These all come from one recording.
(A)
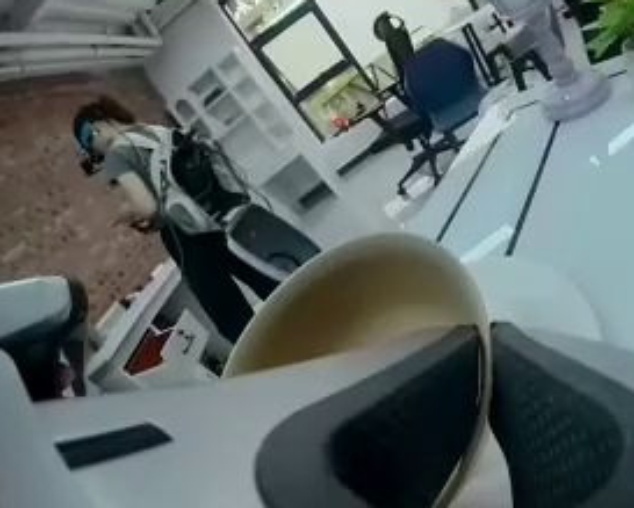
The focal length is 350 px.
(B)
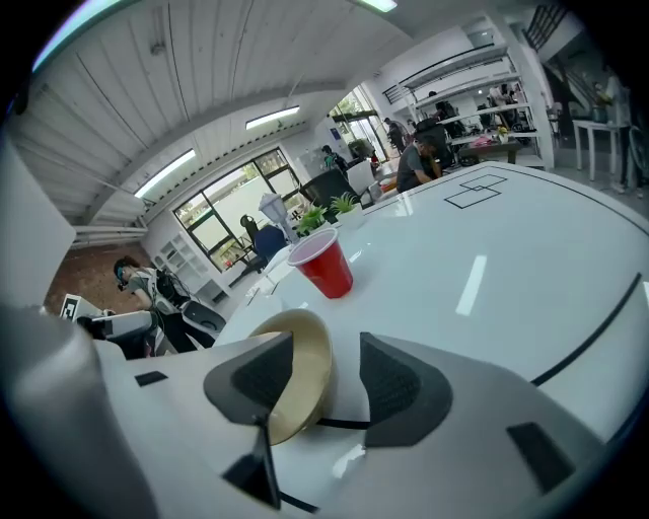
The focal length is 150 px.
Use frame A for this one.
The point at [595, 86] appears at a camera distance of 0.21 metres.
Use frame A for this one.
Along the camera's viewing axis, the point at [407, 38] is 1.98 metres out.
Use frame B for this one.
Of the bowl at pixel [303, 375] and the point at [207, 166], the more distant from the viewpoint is the point at [207, 166].
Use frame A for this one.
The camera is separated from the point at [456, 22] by 3.14 metres.
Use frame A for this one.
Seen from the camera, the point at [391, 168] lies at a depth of 3.31 metres.
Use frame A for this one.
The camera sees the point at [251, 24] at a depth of 3.84 metres.
